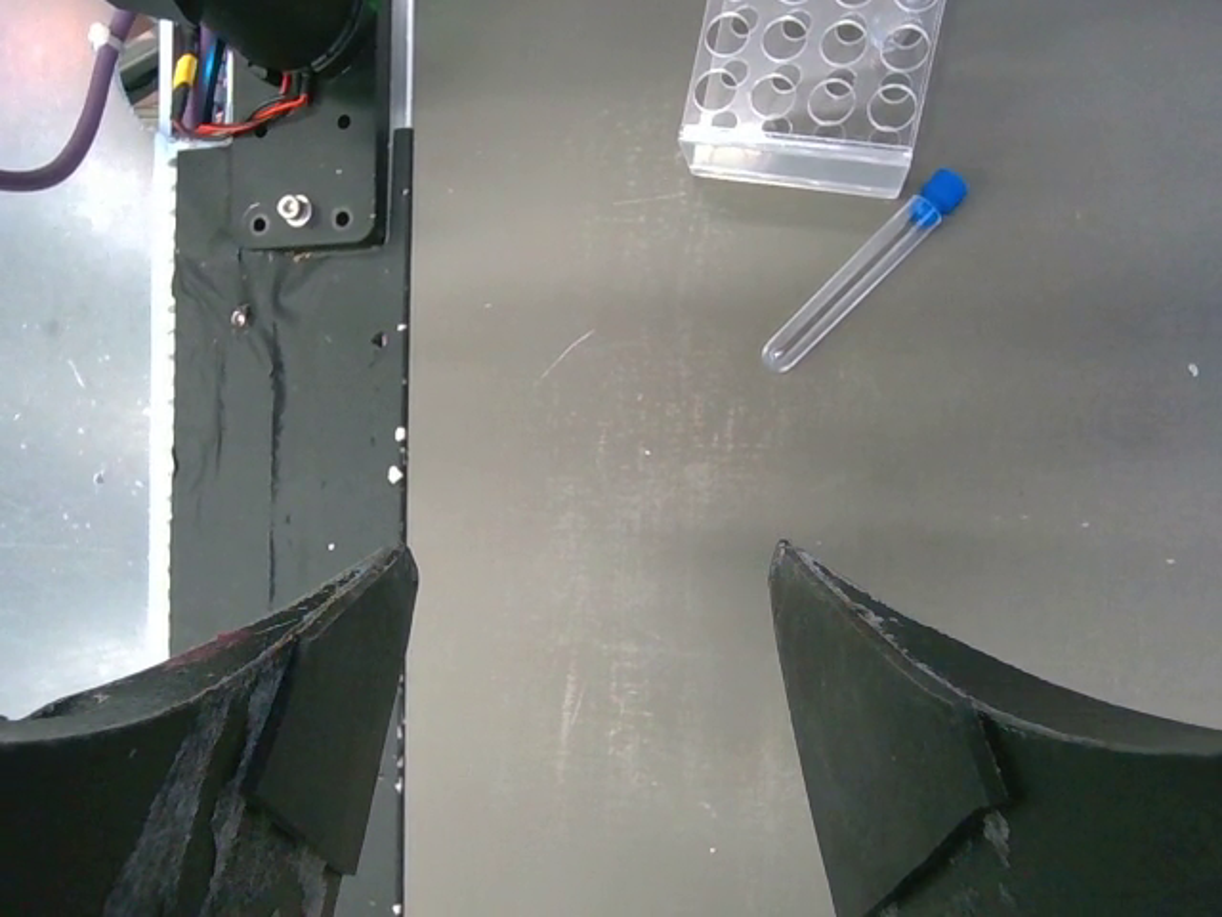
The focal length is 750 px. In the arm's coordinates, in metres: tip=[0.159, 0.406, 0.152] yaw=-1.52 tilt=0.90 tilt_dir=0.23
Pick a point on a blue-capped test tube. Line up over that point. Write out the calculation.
Blue-capped test tube: at (944, 191)
Where the gripper would land: (677, 522)
Offset right in the picture ≈ 0.093 m
Offset up in the picture ≈ 0.113 m
Picture right, in the arm's axes = (cos(yaw), sin(yaw)) = (cos(-1.52), sin(-1.52)) = (0.051, -0.999)
Picture up, in the arm's axes = (-sin(yaw), cos(yaw)) = (0.999, 0.051)
Move = offset right × picture right + offset up × picture up = 0.093 × (0.051, -0.999) + 0.113 × (0.999, 0.051) = (0.118, -0.087) m
Target = tip + move = (0.159, 0.406) + (0.118, -0.087) = (0.277, 0.319) m
Length of the move = √(0.118² + (-0.087)²) = 0.147 m
Lined up before moving (within 0.02 m)? 0.147 ≥ 0.02, so no
